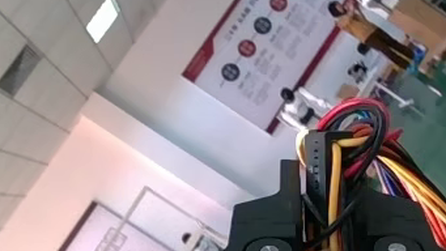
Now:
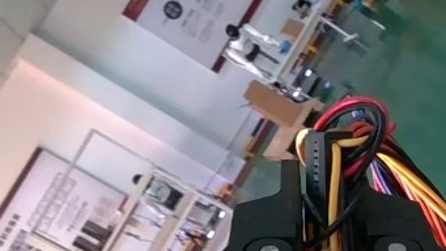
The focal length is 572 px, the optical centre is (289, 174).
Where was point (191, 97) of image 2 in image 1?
[244, 157]
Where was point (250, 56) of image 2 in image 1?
[304, 120]
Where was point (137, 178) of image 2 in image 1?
[187, 237]
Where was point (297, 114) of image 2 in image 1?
hidden
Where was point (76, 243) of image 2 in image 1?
out of view
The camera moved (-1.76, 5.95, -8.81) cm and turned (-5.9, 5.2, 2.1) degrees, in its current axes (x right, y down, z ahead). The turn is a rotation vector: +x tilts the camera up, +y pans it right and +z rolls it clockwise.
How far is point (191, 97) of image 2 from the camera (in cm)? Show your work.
Same point in image 1: (244, 157)
Lens distortion: small
With the camera's turn undone = (244, 157) rotated by (5.9, -5.2, -2.1) degrees = (189, 100)
Shift in y = 100 - 97 = 3 px, too small to triangulate
Estimated depth ≈ 811.6 cm
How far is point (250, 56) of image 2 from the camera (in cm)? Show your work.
Same point in image 1: (304, 120)
Lens distortion: small
With the camera's turn undone = (304, 120) rotated by (5.9, -5.2, -2.1) degrees = (249, 60)
Shift in y = 60 - 56 = 4 px, too small to triangulate
Estimated depth ≈ 758.9 cm
